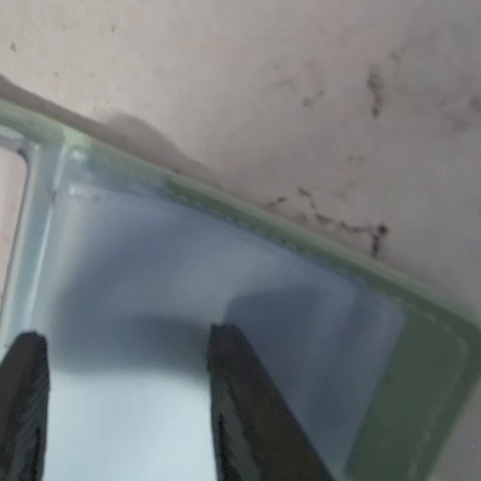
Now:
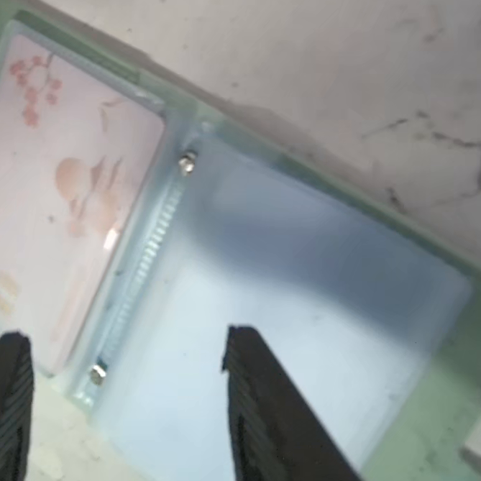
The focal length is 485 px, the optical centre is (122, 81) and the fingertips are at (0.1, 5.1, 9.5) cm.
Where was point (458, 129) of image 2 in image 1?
[344, 210]
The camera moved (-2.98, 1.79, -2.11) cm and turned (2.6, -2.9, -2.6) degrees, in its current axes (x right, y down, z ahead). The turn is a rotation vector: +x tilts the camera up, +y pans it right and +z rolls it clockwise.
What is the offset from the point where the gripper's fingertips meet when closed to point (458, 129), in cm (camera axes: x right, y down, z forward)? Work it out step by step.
Same point in image 1: (344, 210)
Lens distortion: small
With the camera's turn undone = (344, 210) rotated by (-2.6, 2.9, 2.6) degrees = (371, 248)
Disparity in y = 248 − 129 = 119 px
Pixels from centre = 248 − 81 = 167 px
Depth = (focal length × move down − pixels from centre × move ahead) ÷ disparity = (485 × 1.79 − 167 × (-2.11)) ÷ 119 = (868.15 − (-352.37)) ÷ 119 = 1220.52 ÷ 119 = 10.3 cm
Right of the camera = (x − centre x) × depth ÷ focal length = (458 − 122) × 10.3 ÷ 485 = 7.1 cm
Down from the camera = (y − centre y) × depth ÷ focal length = (129 − 81) × 10.3 ÷ 485 = 1.0 cm
From the fingertips = (right, down, depth) − fingertips = (7.1, 1.0, 10.3) − (0.1, 5.1, 9.5) = (7.0, -4.1, 0.8) cm
If I closed now, would that point be between the fingertips? no
